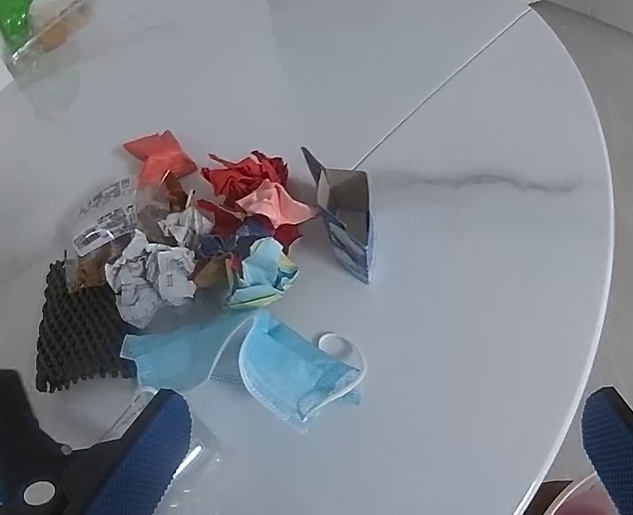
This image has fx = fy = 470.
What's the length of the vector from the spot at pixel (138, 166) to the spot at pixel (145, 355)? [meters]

0.249

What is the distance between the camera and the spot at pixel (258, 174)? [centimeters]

35.5

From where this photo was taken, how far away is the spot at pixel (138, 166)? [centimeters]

45.6

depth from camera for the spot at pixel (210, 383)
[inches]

12.4

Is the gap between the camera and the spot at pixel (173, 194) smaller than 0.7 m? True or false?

True

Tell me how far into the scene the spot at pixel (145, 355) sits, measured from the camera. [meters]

0.273

